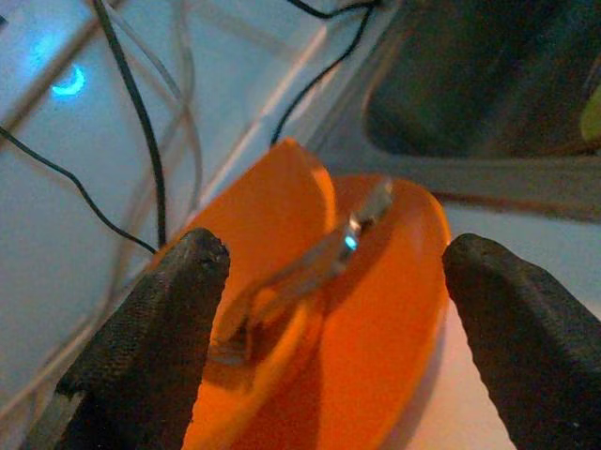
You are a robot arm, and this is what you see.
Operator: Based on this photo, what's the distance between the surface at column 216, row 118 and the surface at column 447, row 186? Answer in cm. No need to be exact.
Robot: ~25 centimetres
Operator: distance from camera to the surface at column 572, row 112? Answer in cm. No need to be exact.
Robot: ~38 centimetres
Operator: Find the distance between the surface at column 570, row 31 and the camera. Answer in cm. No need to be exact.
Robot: ~42 centimetres
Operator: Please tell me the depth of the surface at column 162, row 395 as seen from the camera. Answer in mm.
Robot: ~70 millimetres
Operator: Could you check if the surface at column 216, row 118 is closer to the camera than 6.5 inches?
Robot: no
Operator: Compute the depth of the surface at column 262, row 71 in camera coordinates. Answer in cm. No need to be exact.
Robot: ~40 centimetres
